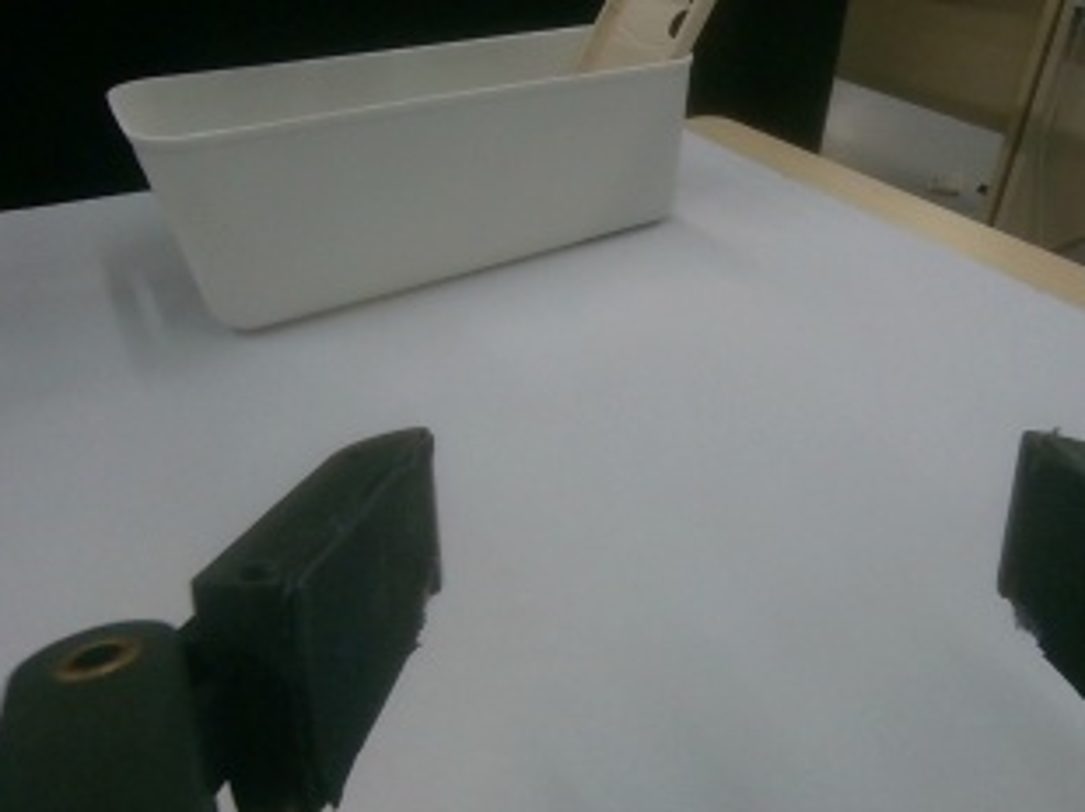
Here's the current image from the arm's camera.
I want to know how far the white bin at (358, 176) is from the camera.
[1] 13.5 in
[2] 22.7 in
1
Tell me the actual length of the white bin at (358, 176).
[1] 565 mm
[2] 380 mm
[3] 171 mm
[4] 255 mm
4
